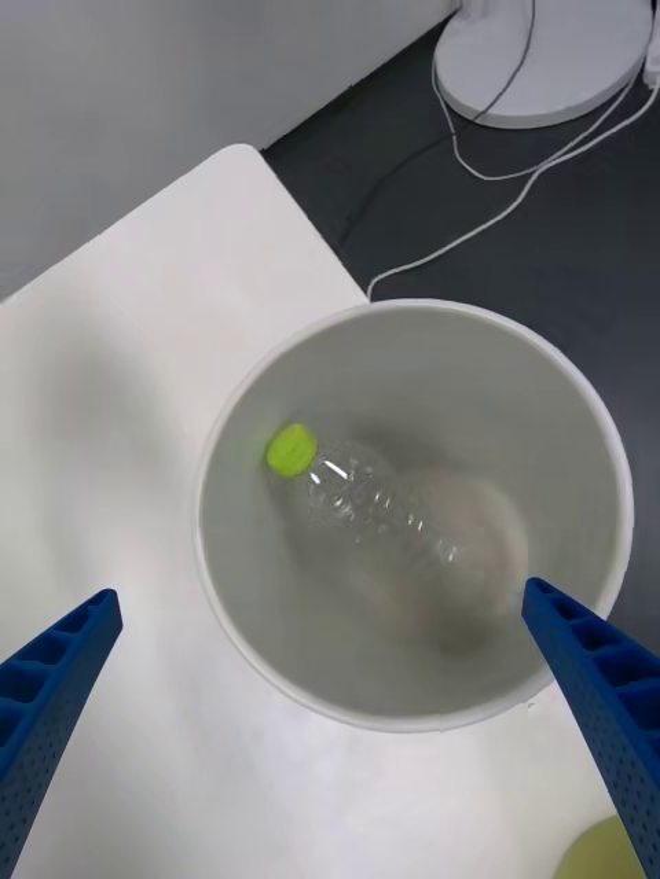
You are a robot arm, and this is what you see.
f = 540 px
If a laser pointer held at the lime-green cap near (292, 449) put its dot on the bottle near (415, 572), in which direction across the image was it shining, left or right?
Right
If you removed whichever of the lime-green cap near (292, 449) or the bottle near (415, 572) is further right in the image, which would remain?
The lime-green cap
